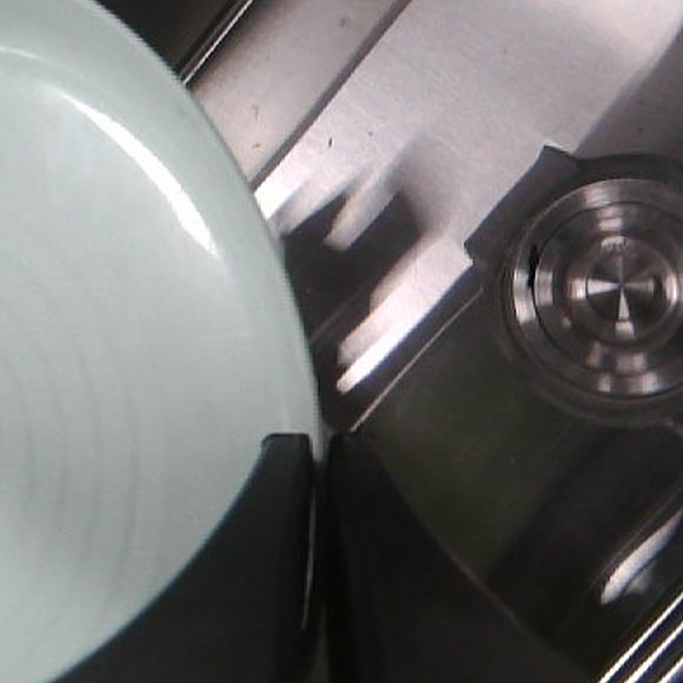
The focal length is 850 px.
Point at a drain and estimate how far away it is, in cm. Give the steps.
Location: (623, 287)
Edge pixels: (623, 179), (623, 400)
Apparent size = 400 - 179 = 221 px
Actual size: about 11.5 cm
Depth = focal length * actual size / apparent size = 850 * 11.5 / 221 = 44.2 cm
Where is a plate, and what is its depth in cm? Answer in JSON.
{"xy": [35, 339], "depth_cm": 17.0}
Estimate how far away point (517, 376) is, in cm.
45.0
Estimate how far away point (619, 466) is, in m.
0.426
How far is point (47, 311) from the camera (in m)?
0.169
